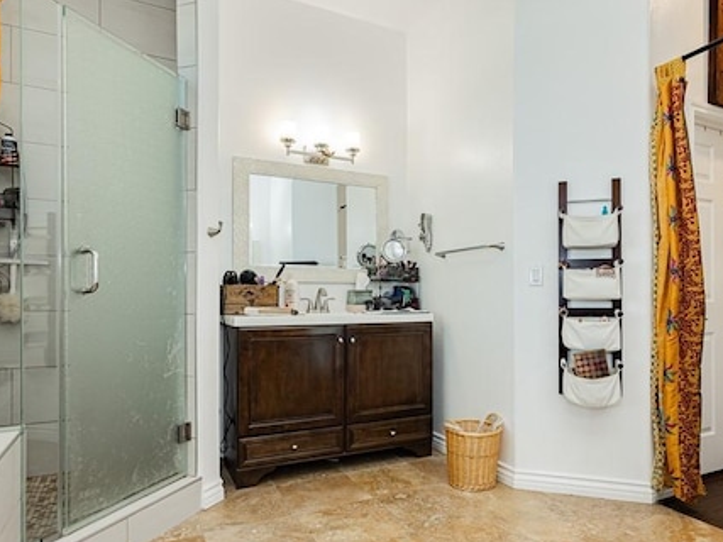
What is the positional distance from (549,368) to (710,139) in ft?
5.23

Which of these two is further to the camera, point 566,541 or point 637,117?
point 637,117

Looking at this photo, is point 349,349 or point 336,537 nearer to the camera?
point 336,537

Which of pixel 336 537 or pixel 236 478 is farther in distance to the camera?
pixel 236 478

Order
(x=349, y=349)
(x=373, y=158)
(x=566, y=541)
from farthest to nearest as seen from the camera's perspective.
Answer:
(x=373, y=158) → (x=349, y=349) → (x=566, y=541)

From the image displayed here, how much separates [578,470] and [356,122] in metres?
2.60

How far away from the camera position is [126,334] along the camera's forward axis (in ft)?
7.06

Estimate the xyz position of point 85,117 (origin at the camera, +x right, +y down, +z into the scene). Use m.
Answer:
(-1.03, -0.57, 2.04)

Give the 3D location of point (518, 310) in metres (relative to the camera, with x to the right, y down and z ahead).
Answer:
(0.83, 0.21, 2.64)

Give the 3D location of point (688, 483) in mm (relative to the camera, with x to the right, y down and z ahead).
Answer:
(1492, 969, 2179)

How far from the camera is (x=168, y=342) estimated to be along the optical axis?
2361 millimetres

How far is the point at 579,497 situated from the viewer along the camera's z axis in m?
2.40

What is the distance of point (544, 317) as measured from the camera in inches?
101

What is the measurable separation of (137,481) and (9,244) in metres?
1.34

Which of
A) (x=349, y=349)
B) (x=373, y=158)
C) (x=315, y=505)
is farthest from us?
(x=373, y=158)

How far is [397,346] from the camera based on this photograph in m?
3.02

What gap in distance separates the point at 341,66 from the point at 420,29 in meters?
0.63

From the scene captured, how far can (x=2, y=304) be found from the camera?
2599mm

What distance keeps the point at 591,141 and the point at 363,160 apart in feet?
5.23

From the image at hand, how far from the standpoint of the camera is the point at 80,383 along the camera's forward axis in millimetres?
1965

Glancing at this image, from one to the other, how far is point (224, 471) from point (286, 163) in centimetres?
192

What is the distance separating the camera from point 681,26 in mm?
2582

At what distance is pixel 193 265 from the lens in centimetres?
248
